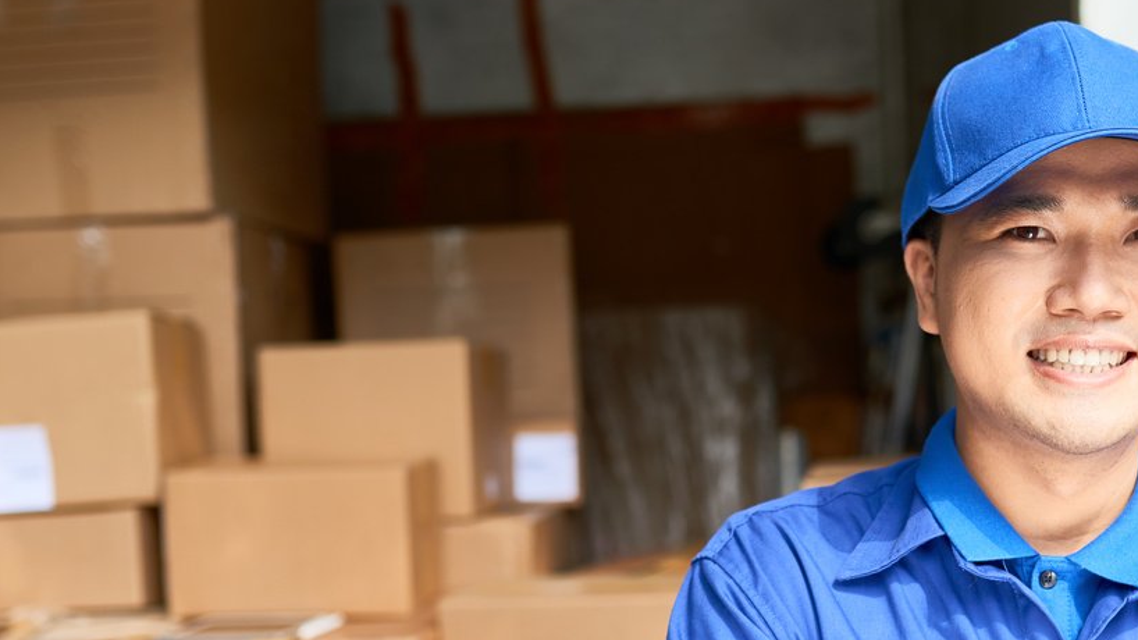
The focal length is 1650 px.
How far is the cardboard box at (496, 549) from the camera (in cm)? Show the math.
Opposite edges: (440, 558), (566, 530)
Physical size ≈ 23.8 cm
Size in the image = √((566 − 440)² + (558 − 530)²) = 129 px
Depth = focal length × physical size ÷ size in the image = 1650 × 23.8 ÷ 129 = 304.4 cm
